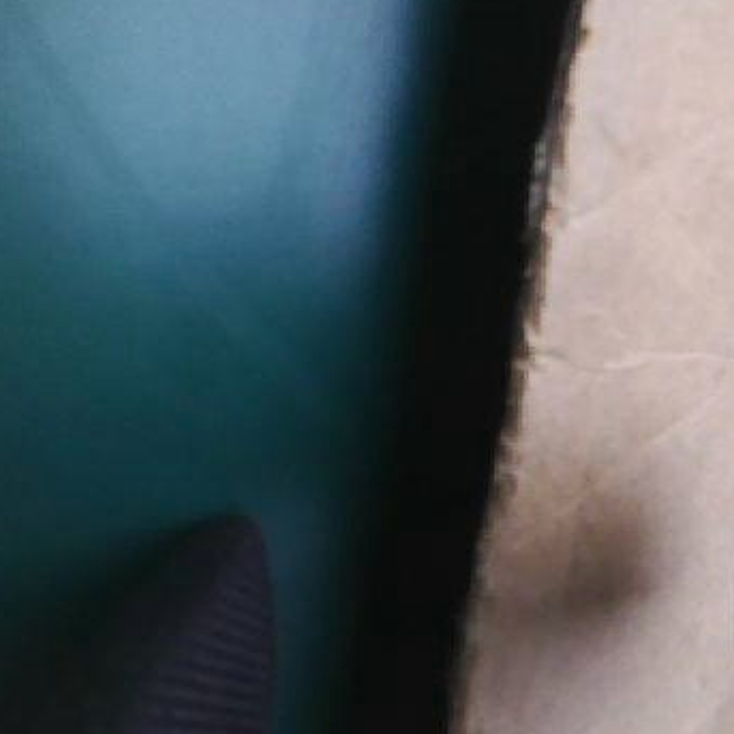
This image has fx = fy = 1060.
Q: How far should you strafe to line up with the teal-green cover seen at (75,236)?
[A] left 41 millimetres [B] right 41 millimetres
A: [A]
